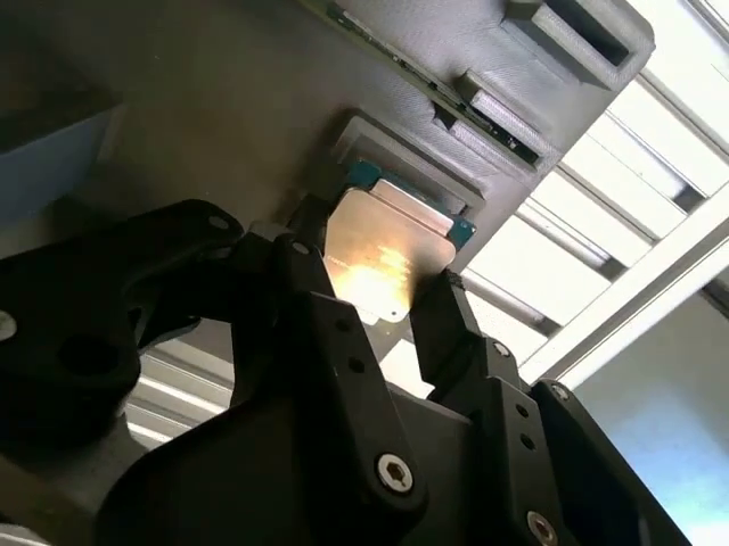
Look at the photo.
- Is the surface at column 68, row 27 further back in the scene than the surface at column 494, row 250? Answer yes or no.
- no
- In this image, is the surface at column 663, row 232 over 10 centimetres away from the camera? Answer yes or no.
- yes
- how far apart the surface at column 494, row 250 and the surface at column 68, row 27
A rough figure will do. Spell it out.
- seventeen centimetres
